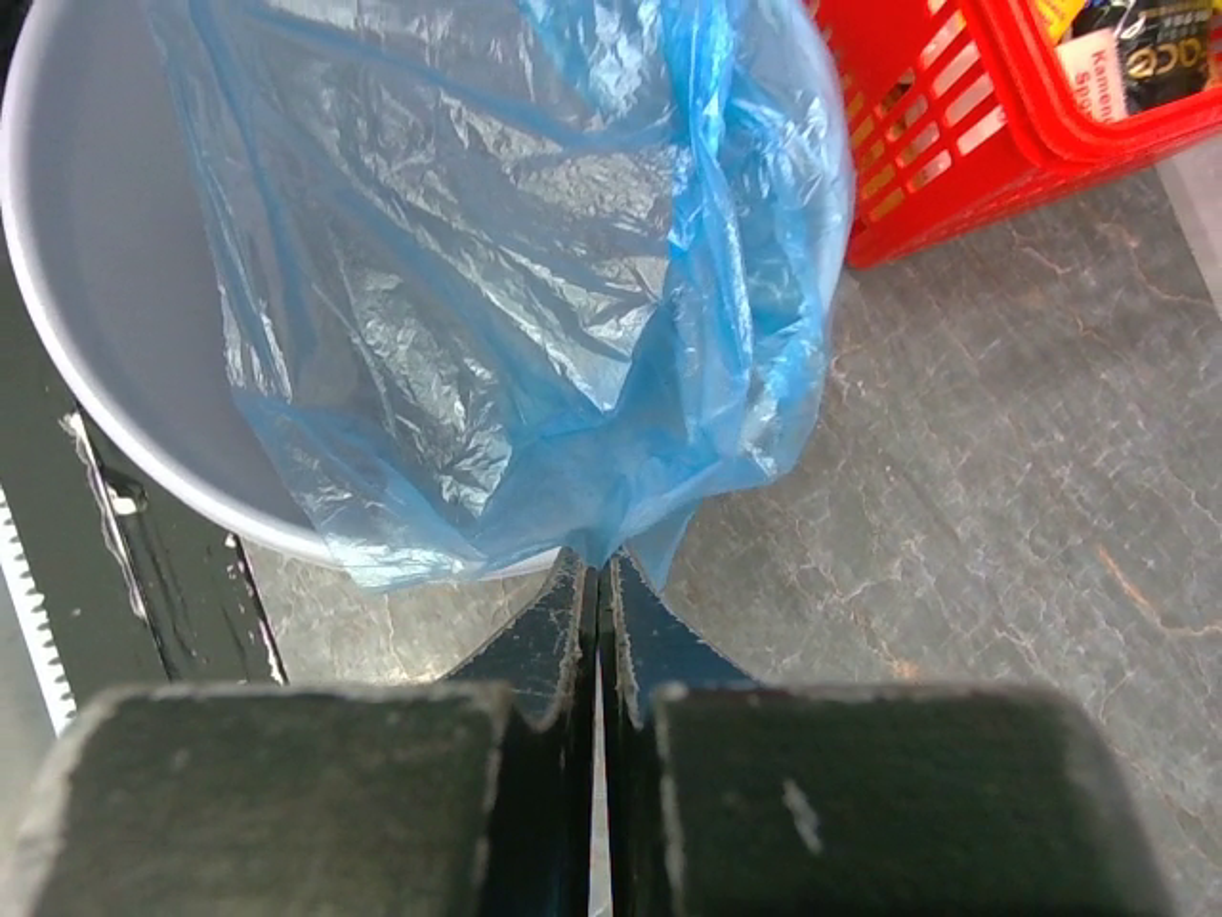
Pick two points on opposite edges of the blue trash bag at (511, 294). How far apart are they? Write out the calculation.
Actual size: about 17.0 cm
Opposite edges: (222, 294), (831, 294)
Size in pixels = 831 - 222 = 609 px
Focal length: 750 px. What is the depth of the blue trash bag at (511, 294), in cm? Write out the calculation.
Distance from the camera = focal length * actual size / size in pixels = 750 * 17.0 / 609 = 20.9 cm
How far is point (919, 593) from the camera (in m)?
0.50
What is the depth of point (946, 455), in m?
0.52
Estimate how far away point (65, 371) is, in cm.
20.1
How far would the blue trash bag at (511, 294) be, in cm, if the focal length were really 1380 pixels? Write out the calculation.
Distance from the camera = focal length * actual size / size in pixels = 1380 * 17.0 / 609 = 38.5 cm
